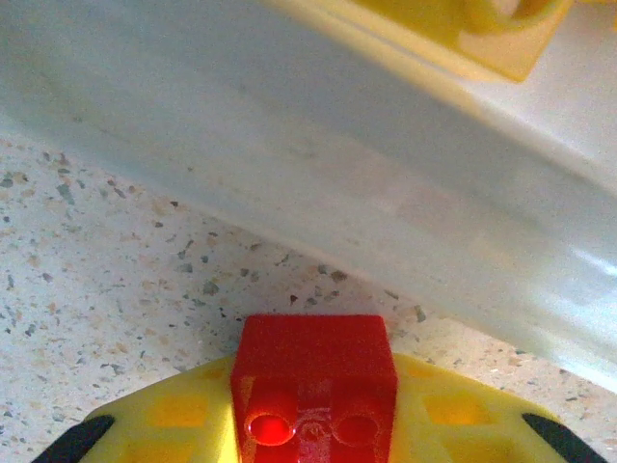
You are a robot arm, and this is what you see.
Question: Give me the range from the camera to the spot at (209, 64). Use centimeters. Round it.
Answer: It's 7 cm away.

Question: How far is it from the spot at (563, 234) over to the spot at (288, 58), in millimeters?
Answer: That's roughly 65 mm.

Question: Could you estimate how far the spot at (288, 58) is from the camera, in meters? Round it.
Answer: Maybe 0.07 m.

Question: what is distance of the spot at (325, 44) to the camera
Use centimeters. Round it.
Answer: I'd estimate 6 cm.

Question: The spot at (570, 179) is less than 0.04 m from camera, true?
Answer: No

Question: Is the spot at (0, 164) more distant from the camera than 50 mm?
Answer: Yes

